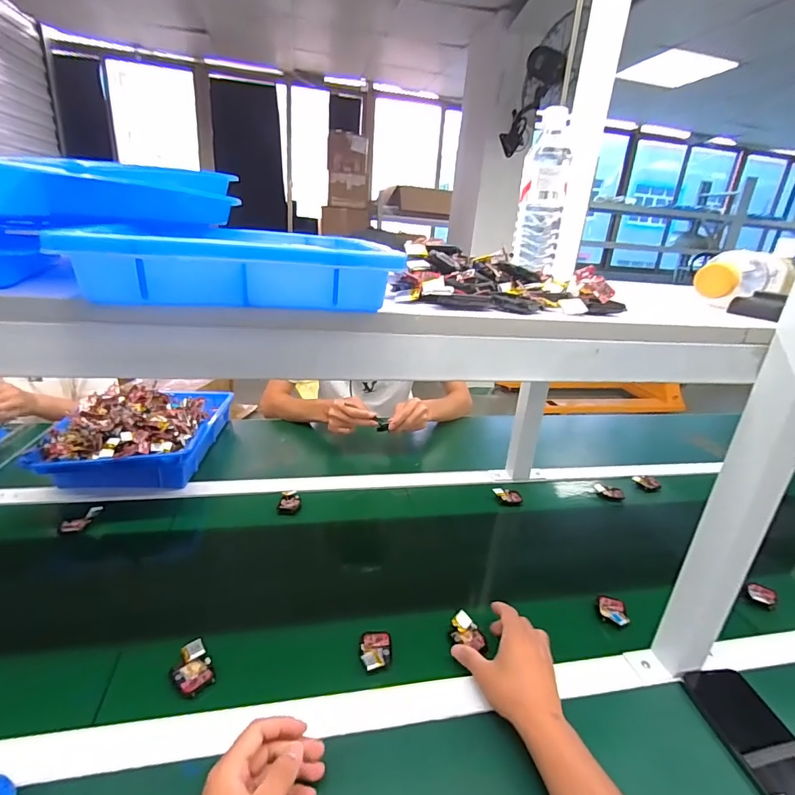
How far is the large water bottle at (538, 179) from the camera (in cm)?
61.2
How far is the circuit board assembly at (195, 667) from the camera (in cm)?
49.1
